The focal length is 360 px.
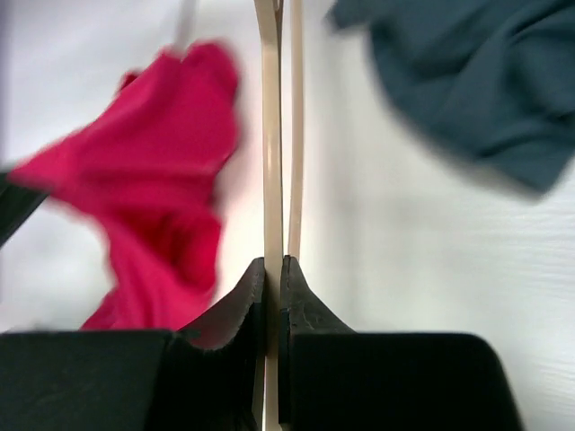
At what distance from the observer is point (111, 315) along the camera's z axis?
1.510 ft

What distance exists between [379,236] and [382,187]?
0.139 feet

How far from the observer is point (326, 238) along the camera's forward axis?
33.1 centimetres

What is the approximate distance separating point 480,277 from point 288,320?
23.2 cm

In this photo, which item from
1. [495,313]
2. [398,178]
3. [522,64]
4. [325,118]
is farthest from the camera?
[325,118]

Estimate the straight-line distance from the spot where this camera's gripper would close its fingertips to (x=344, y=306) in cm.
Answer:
19.0

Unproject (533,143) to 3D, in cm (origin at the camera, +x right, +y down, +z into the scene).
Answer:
(15.8, -4.9, 22.7)

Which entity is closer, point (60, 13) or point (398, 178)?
point (398, 178)

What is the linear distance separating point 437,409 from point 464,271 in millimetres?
270

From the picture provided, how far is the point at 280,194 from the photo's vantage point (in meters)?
0.132

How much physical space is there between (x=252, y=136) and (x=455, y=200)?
8.28 inches

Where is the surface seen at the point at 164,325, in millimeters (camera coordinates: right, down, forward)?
(-142, 123, 404)

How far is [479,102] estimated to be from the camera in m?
0.240

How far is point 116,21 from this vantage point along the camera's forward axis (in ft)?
1.698

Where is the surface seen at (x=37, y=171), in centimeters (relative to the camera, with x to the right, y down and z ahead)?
(-19.1, -3.5, 26.7)

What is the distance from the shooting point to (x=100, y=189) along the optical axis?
0.984 ft

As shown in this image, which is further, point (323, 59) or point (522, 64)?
point (323, 59)

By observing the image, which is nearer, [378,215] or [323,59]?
[378,215]

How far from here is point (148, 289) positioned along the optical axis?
15.97 inches

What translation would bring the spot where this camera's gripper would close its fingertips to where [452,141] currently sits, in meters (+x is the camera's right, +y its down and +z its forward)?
(0.123, -0.075, 0.106)

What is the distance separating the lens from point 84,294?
542 millimetres

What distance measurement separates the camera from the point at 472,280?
26.6cm

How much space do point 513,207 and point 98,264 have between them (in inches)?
20.76

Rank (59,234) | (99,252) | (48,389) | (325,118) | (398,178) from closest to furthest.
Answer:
(48,389) → (398,178) → (325,118) → (99,252) → (59,234)

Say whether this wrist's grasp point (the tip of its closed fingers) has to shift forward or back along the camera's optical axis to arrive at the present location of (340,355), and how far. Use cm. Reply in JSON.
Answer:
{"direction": "back", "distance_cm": 11.7}

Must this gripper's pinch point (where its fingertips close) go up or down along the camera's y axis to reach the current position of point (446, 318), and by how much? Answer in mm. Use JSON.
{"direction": "down", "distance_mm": 59}

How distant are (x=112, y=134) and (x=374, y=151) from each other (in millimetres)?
219
